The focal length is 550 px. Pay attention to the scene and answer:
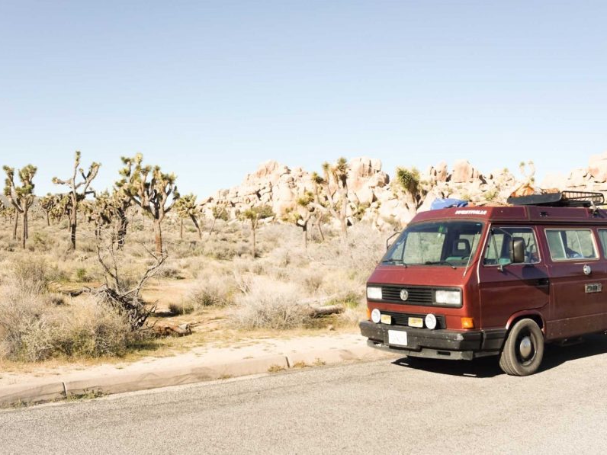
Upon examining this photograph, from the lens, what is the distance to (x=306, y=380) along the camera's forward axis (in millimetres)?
7534

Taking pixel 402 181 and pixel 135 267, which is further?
pixel 402 181

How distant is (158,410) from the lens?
6203 mm

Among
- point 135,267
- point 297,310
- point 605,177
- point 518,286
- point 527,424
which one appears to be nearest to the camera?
point 527,424

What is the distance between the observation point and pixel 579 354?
912 centimetres

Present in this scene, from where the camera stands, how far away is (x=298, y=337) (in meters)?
11.1

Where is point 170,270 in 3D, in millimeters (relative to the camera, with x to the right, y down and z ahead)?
(-5655, 1853, 23659)

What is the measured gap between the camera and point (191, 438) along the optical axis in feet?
17.1

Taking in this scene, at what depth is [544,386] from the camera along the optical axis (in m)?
6.92

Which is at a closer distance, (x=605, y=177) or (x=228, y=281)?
(x=228, y=281)

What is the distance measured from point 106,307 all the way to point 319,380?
15.2 ft

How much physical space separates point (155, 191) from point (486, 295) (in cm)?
2923

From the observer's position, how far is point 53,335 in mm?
8892

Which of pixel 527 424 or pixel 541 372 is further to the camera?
pixel 541 372

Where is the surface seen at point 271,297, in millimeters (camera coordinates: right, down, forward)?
(-699, 1562, 12276)

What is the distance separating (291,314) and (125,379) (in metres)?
5.43

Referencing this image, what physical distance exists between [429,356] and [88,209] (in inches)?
1678

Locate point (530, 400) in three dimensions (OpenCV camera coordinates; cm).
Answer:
(262, 200, 626)

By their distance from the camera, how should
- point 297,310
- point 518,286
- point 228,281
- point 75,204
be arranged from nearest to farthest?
point 518,286 → point 297,310 → point 228,281 → point 75,204

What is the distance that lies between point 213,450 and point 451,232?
4695mm

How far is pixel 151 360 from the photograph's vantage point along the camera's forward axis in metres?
8.82

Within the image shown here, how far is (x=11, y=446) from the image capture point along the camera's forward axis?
5116 millimetres

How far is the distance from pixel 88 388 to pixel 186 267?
19424 millimetres
